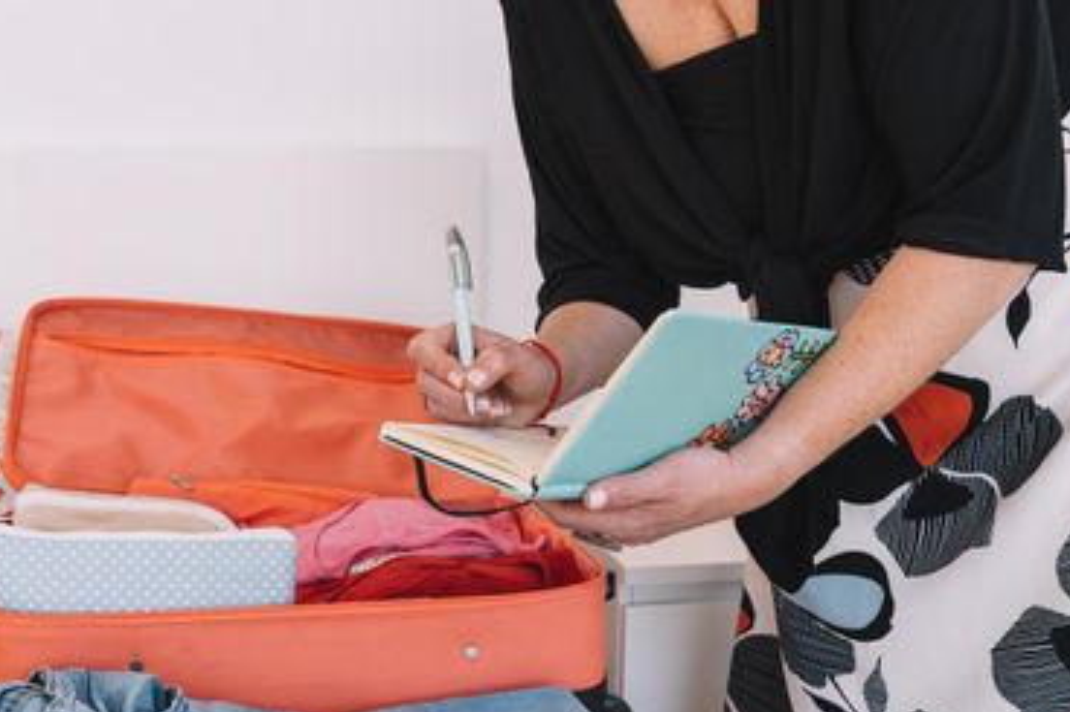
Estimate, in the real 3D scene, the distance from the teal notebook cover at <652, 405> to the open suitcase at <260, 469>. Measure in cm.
66.0 centimeters or so.

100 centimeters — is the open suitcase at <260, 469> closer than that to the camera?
no

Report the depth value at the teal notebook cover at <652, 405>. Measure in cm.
Its depth is about 105.9 centimeters.

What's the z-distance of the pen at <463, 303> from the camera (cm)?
The depth is 123.1 centimeters.

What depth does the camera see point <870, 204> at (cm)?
It's about 120.1 centimeters away.

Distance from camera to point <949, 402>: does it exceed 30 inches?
yes

